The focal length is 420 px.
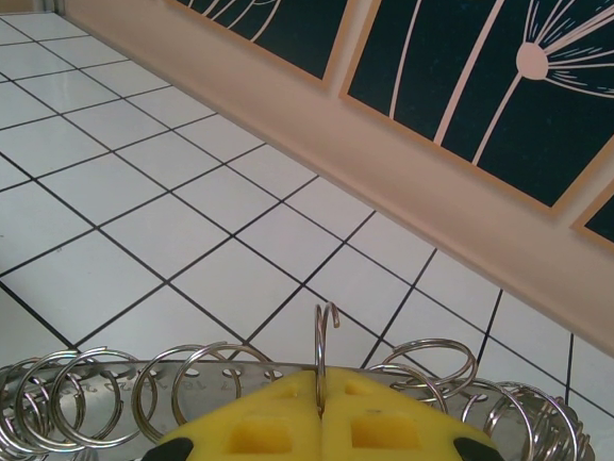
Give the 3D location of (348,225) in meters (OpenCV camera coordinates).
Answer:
(0.055, -0.007, 0.559)

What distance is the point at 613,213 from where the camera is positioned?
484mm

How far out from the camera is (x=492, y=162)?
53.2cm

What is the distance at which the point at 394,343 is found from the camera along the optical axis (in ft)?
1.419

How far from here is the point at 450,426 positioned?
6.5 centimetres

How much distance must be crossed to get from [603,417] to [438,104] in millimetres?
403

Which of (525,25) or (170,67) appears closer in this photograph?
(525,25)

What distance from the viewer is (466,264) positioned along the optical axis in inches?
22.40

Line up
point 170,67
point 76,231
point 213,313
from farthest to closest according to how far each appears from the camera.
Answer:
point 170,67 → point 76,231 → point 213,313

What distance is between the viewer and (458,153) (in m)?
0.550

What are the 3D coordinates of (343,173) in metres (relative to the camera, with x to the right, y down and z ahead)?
(0.056, -0.089, 0.654)

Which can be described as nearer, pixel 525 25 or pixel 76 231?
pixel 76 231

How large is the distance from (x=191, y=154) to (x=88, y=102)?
0.563 ft

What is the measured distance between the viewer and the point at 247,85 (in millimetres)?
679

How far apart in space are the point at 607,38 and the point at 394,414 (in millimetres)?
509

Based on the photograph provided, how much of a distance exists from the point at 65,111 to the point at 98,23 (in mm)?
320

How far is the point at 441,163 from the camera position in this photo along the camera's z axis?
22.34 inches
